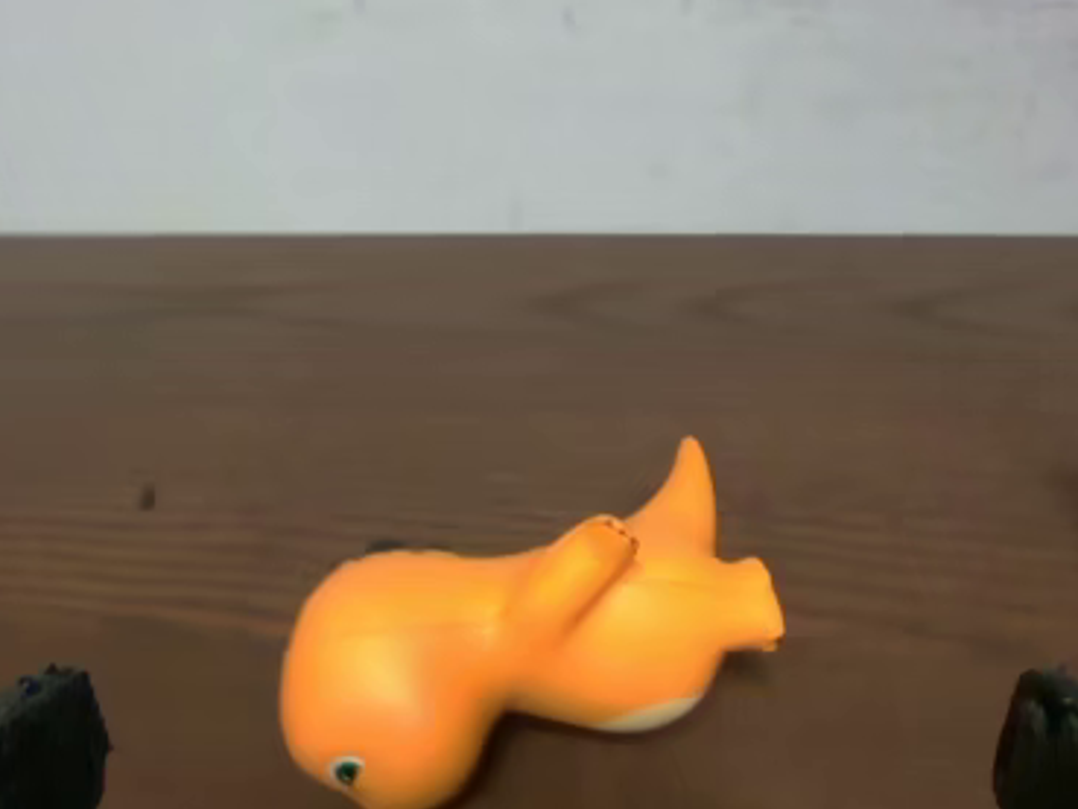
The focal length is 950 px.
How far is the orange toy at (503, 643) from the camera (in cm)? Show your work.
True size ≈ 13.1 cm
Edge pixels: (283, 724), (734, 560)
Size in the image = √((734 − 283)² + (724 − 560)²) = 480 px
Distance from the camera = focal length × true size ÷ size in the image = 950 × 13.1 ÷ 480 = 25.9 cm
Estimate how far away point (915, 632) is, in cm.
32.2
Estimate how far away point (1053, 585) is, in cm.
33.9
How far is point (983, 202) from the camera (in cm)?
58.5
